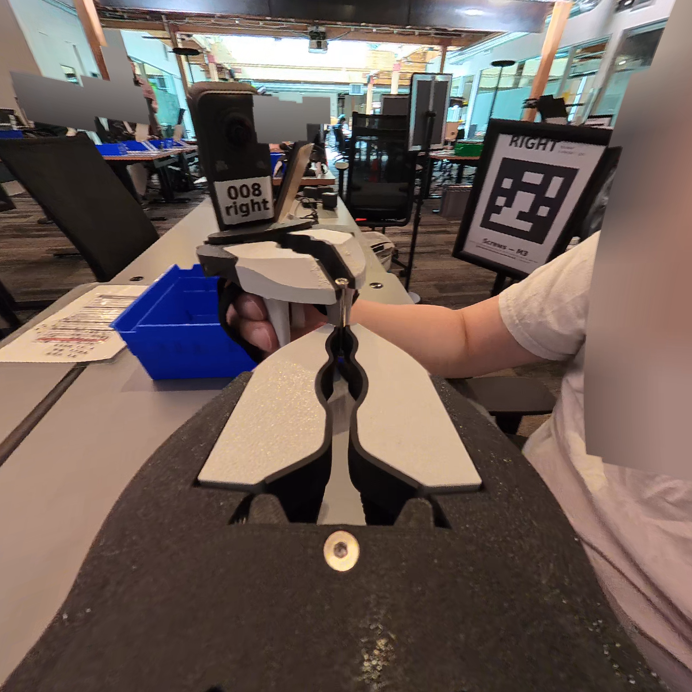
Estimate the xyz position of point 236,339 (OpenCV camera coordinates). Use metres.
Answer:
(-0.073, -0.005, 0.195)

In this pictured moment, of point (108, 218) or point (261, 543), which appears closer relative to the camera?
point (261, 543)

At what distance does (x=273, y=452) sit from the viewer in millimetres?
70

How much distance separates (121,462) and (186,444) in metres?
0.351

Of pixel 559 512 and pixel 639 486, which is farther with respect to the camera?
pixel 639 486

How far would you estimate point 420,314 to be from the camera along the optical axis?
0.382m

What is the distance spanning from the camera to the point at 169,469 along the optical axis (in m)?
0.065

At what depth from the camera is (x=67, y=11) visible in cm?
488.0

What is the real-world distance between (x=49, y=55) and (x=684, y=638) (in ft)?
27.788

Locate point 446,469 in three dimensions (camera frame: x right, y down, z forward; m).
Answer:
(0.023, 0.028, 0.067)

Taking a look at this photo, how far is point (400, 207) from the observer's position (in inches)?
82.18

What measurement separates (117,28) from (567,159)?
776.3 centimetres

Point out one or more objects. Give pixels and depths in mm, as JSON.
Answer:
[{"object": "thin screw", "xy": [342, 304], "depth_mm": 120}]

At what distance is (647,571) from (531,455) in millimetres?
159

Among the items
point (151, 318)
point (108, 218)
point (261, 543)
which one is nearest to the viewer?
point (261, 543)

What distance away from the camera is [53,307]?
0.597m

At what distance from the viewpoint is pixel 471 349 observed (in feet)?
1.280

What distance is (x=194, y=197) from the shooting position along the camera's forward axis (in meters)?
4.584
